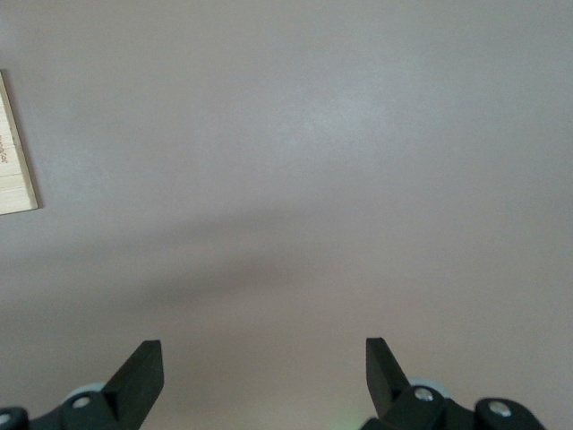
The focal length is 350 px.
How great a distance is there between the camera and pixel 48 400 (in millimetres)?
683

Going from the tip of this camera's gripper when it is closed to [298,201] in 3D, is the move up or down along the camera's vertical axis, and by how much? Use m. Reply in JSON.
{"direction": "up", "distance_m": 0.087}

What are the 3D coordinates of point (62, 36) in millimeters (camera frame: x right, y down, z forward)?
(-377, -300, 572)

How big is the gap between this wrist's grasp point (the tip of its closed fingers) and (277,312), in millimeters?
503

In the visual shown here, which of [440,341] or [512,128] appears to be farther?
[440,341]

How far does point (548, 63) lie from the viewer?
577 mm

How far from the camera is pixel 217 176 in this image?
2.002 feet

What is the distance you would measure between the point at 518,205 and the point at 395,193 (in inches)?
8.87

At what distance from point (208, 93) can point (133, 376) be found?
1.779 ft

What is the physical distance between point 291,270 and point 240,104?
1.011 ft

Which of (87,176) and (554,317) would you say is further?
(554,317)

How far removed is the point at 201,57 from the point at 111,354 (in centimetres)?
57.6

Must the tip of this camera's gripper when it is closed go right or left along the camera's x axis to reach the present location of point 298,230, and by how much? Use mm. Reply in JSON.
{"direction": "right", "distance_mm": 29}

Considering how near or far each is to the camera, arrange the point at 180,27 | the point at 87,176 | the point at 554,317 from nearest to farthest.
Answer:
the point at 180,27 → the point at 87,176 → the point at 554,317

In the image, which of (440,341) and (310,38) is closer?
(310,38)

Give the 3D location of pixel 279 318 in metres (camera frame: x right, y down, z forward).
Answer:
(-0.016, 0.193, 0.654)

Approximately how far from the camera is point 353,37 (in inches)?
22.52

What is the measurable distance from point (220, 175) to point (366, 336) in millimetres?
406

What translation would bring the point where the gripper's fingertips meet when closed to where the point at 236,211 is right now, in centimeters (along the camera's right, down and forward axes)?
(-8.2, -6.8, 45.7)

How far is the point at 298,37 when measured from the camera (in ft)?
1.877

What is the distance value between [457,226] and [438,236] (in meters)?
0.040

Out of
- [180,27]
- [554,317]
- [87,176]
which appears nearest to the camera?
[180,27]

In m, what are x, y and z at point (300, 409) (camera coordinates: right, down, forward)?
(0.024, 0.386, 0.686)

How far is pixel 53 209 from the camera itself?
0.619 metres

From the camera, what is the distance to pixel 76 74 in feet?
1.910

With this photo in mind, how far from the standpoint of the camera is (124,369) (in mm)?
124

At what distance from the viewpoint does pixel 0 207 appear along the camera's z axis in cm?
59.7
